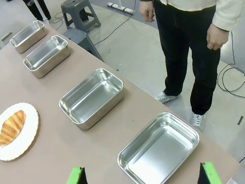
- How far does the point at (161, 179) lie from the point of view of this shot, in mm?
= 468
- How far off is the point at (110, 44) from whoever took this picture, in mm?
= 2229
- depth check: the bread @ (11, 127) vs the pan @ (158, 150), which is farther
= bread
- What's the distance to the point at (196, 170) from the camera position, in mm?
= 461
